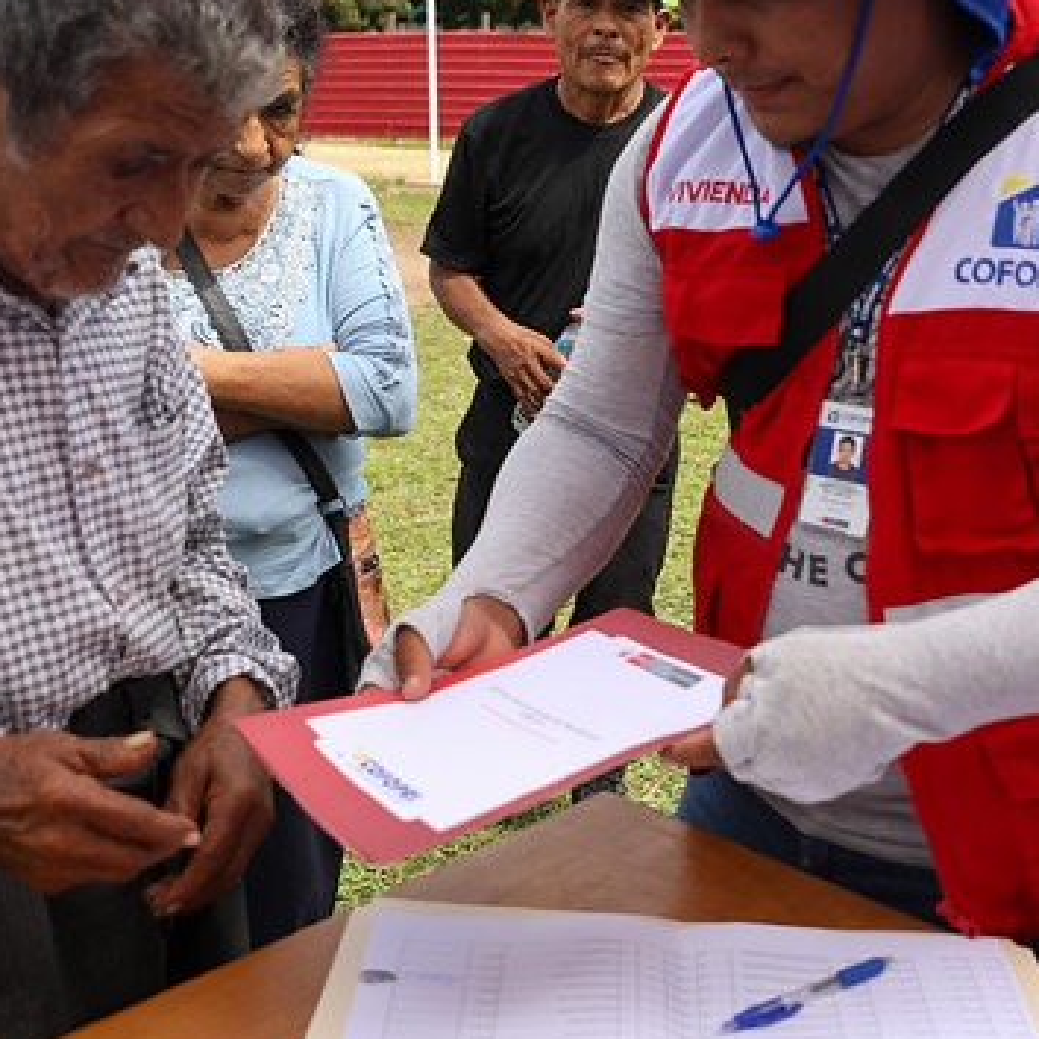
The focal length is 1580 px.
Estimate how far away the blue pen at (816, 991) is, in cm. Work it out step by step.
Opposite edges: (722, 1032), (892, 962)
Actual size parallel to the image plane ≈ 15.1 cm
Apparent size = √((892 − 722)² + (1032 − 962)²) = 184 px
Depth = focal length × actual size / apparent size = 1580 × 15.1 / 184 = 129.7 cm
